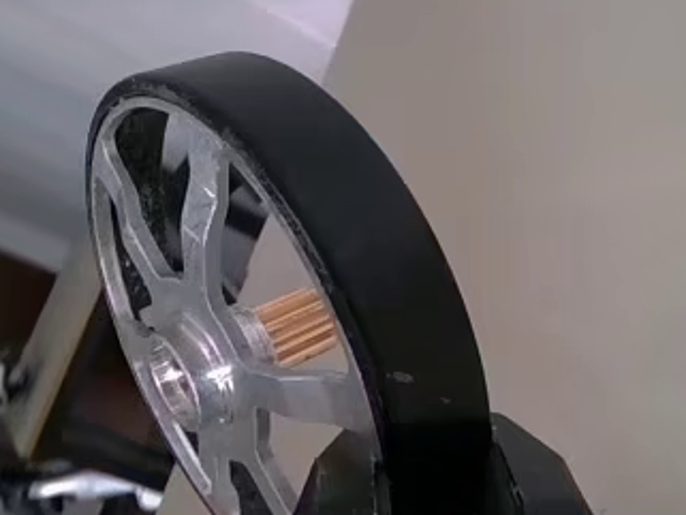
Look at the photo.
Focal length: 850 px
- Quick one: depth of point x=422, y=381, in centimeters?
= 8.6
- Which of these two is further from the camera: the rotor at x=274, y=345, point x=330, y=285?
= rotor at x=274, y=345
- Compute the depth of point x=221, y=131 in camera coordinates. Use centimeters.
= 9.7
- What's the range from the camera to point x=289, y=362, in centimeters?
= 12.9
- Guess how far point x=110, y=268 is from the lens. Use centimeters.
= 14.7
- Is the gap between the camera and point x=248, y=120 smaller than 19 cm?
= Yes.
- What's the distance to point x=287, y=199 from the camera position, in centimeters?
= 8.8
